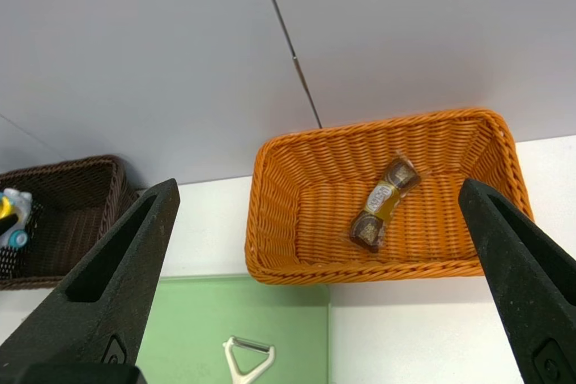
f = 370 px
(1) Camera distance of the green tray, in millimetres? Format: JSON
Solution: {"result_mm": 494}
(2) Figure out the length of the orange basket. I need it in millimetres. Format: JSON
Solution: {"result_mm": 296}
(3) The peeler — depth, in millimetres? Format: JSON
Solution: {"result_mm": 452}
